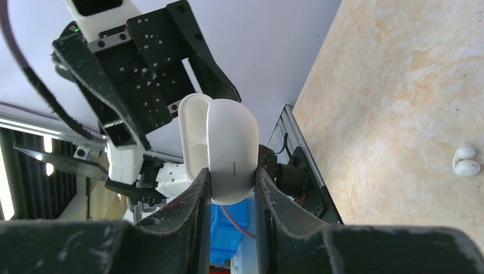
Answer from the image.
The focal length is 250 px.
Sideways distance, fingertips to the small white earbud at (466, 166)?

20.5 centimeters to the right

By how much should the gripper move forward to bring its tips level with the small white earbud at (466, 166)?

4.1 centimeters

